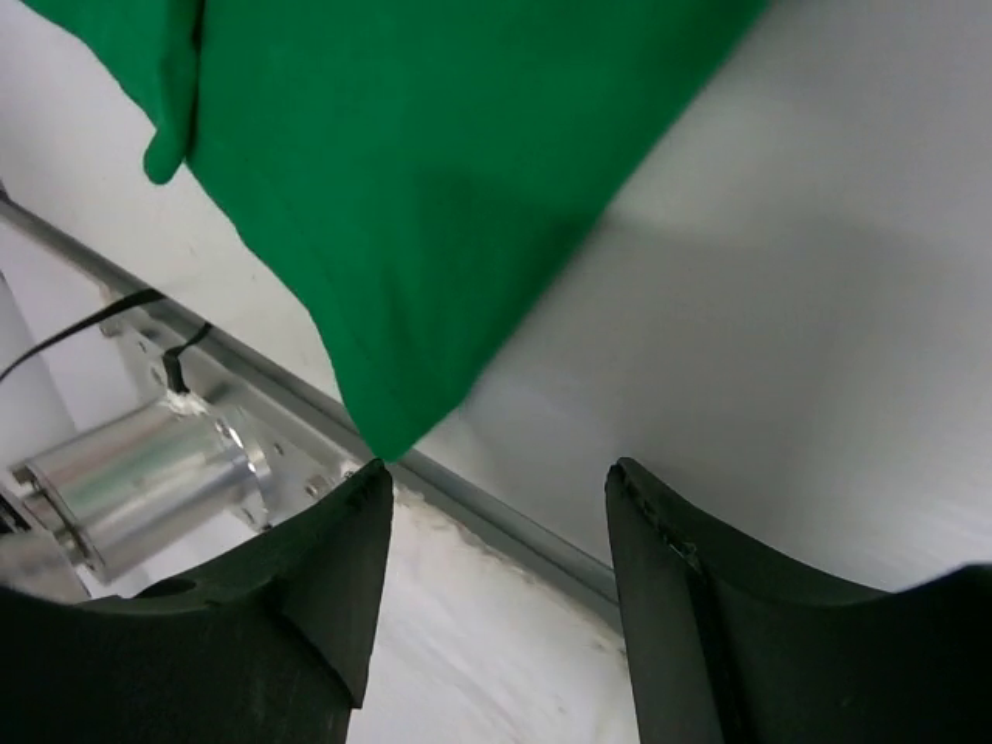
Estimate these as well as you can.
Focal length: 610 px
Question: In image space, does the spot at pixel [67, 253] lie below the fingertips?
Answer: no

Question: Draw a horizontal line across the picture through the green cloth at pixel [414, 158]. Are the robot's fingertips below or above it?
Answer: below

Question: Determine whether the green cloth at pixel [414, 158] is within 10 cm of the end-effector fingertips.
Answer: yes

